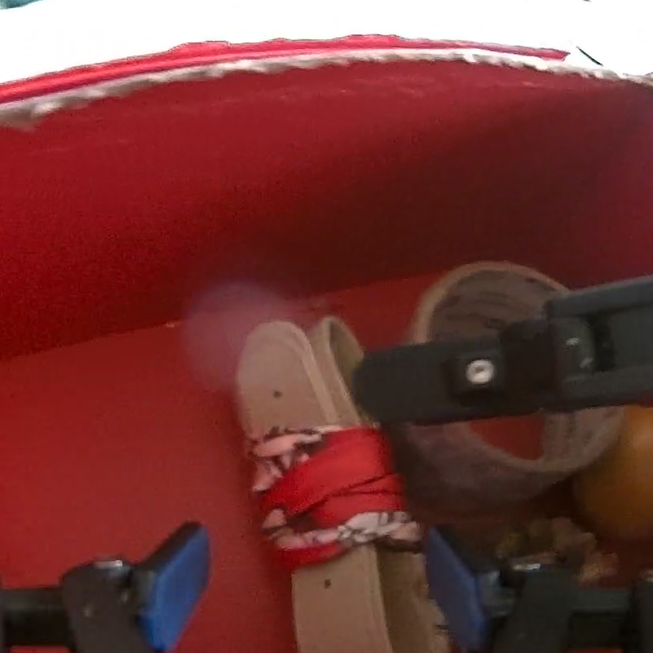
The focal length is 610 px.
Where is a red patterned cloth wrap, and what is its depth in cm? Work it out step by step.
Pixel: (327, 485)
Endpoints: (324, 427), (344, 552)
Size in the image = √((344 − 324)² + (552 − 427)²) = 127 px
Actual size ≈ 3.8 cm
Depth = focal length × actual size / size in the image = 610 × 3.8 / 127 = 18.3 cm
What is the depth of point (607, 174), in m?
0.217
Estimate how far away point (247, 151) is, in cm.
17.2
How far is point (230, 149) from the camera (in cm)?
16.9
